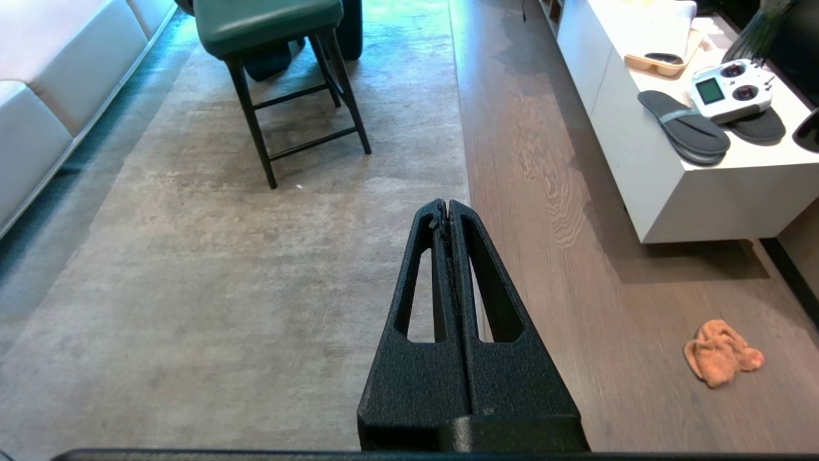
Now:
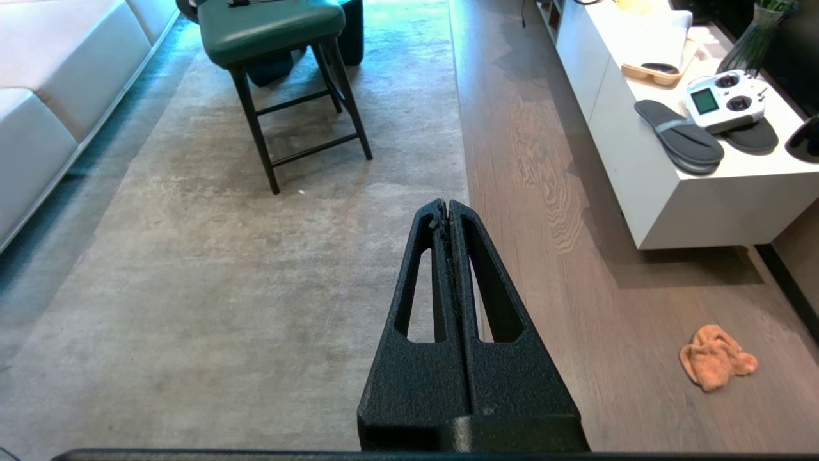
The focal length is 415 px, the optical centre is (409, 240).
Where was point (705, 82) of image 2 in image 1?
[710, 72]
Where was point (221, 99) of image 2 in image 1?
[218, 94]
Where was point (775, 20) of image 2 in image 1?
[782, 7]
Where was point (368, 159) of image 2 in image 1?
[367, 153]
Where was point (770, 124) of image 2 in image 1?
[777, 114]
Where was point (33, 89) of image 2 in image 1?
[26, 82]
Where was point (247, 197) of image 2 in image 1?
[244, 192]
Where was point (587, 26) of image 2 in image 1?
[588, 18]
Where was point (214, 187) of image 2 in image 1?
[210, 182]
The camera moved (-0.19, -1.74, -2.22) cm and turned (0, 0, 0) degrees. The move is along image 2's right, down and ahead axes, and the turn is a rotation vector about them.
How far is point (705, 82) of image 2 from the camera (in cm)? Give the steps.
In image 1: (710, 72)
Lens distortion: small
Without the rotation = (710, 72) rotated by (0, 0, 0) degrees = (710, 72)
Disparity in y = 72 - 82 = -10 px
Pixels from centre = 72 - 240 = -168 px
Depth = (focal length * move down - pixels from centre * move ahead) / disparity = (415 * (-1.74) - (-168) * (-2.22)) / (-10) = (-722.1 - 372.96) / (-10) = -1095.06 / (-10) = 109.5 cm
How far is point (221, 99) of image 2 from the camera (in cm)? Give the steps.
In image 1: (218, 94)
Lens distortion: small
Without the rotation = (218, 94) rotated by (0, 0, 0) degrees = (218, 94)
Disparity in y = 94 - 99 = -5 px, too small to triangulate
Depth: about 207.4 cm
